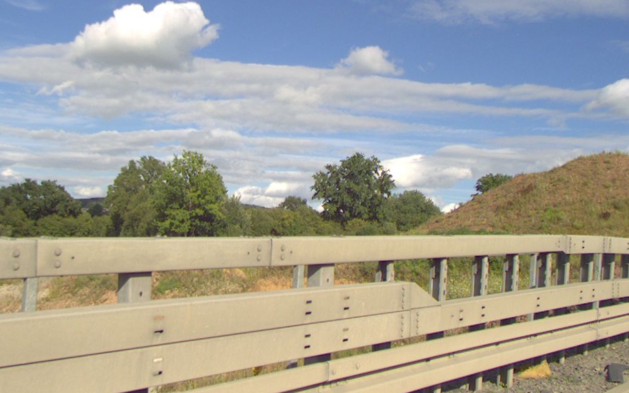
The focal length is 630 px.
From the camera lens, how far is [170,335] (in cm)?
4222

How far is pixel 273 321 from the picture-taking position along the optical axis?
4196cm

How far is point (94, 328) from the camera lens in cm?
4387

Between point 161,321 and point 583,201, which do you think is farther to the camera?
point 583,201

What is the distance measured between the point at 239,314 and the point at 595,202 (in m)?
48.8

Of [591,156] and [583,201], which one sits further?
[591,156]

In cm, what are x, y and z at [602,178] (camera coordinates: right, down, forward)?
(3343, -192, 7864)

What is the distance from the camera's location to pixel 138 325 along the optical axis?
4337cm

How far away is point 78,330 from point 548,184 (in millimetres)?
60592

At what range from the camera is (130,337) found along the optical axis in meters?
41.8

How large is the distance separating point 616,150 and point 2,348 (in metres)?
74.4

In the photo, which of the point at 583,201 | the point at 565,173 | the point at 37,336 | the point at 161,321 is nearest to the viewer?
the point at 37,336

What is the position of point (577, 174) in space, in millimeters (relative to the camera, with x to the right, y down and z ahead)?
(31601, -2426, 81059)

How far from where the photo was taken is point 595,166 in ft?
267

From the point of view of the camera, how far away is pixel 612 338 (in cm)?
787

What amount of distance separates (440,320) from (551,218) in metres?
55.7

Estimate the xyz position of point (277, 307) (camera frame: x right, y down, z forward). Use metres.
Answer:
(-2.65, 7.38, 43.07)

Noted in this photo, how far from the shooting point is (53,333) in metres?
41.5

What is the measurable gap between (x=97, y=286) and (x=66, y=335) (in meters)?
8.79

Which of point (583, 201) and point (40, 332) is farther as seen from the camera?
point (583, 201)

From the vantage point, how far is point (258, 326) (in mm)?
41810

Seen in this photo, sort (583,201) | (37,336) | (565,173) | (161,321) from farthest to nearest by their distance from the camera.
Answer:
(565,173), (583,201), (161,321), (37,336)

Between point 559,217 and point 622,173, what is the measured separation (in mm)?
11369
